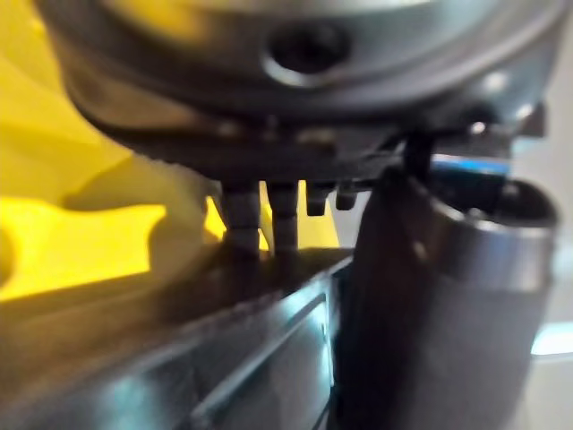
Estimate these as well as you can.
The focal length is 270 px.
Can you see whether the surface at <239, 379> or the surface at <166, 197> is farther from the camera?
The surface at <166, 197> is deeper.
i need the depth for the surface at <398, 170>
5.3 cm, roughly.
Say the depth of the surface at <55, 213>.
7.0 cm or so.
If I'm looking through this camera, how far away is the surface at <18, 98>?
About 6.7 cm from the camera.
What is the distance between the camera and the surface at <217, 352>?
Roughly 5.7 cm from the viewpoint.
